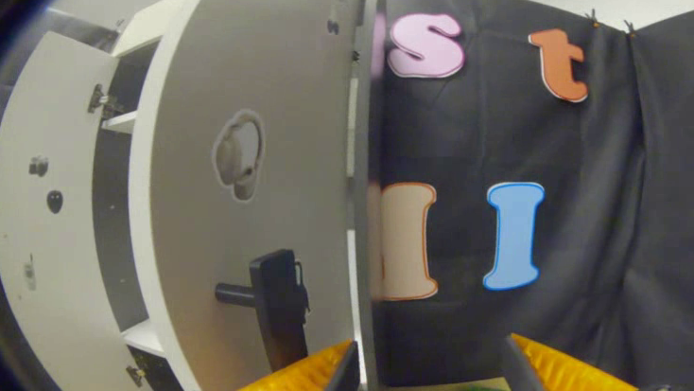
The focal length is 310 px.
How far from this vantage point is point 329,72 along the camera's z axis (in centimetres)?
28.8

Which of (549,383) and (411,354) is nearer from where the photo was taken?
(549,383)

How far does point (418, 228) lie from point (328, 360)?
625mm

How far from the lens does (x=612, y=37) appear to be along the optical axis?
1.982 ft

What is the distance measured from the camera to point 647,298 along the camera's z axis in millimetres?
515

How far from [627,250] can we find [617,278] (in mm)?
113

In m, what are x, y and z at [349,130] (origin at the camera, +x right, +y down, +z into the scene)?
(0.000, -0.086, 0.350)

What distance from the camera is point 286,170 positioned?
0.23 meters

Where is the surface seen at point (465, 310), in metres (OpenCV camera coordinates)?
(0.309, 0.353, 0.719)

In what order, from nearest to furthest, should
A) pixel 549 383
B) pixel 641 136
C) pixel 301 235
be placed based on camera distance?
pixel 549 383 < pixel 301 235 < pixel 641 136

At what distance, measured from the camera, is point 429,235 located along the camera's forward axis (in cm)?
72.1

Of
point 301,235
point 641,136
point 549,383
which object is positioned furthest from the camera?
point 641,136

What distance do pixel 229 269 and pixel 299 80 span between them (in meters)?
0.17

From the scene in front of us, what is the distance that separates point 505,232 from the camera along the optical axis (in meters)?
0.70

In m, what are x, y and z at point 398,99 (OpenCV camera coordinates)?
(0.118, -0.272, 0.717)

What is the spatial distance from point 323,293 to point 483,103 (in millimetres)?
669

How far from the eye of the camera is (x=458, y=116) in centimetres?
70.2

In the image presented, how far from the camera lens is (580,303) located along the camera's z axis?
668 mm

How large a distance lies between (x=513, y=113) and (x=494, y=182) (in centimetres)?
22.1

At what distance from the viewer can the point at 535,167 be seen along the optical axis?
0.68 metres

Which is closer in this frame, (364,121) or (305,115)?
(305,115)

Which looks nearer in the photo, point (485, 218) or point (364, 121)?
point (364, 121)

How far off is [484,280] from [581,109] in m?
0.64
